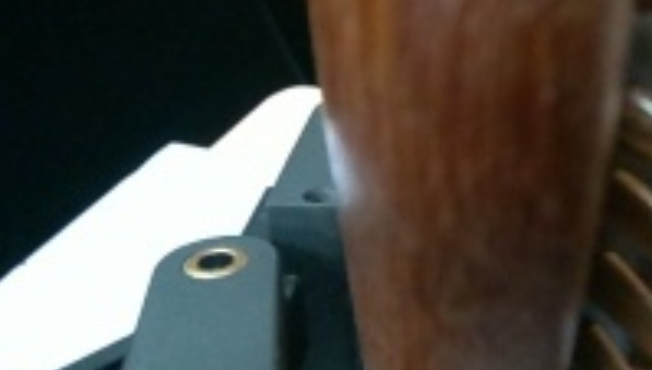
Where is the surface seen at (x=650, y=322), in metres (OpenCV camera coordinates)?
(0.030, 0.013, 0.063)

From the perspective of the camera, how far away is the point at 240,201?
1.453 feet

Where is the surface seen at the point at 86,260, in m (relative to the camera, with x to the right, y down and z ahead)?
(-0.138, 0.044, 0.461)

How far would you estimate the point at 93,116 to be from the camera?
1.182 m

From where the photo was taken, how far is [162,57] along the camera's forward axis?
122.4 centimetres

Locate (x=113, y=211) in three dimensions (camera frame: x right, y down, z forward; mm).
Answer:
(-133, 16, 498)

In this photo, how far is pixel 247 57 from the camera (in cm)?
132.3

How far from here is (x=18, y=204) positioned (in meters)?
1.158

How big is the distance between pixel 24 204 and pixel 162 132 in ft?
0.745

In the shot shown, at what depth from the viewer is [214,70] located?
1.289 m

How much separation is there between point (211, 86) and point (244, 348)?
124.8cm

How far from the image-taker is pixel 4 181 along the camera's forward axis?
3.729 feet

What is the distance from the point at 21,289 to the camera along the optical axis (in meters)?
0.465

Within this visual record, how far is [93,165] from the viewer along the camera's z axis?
120.3 centimetres
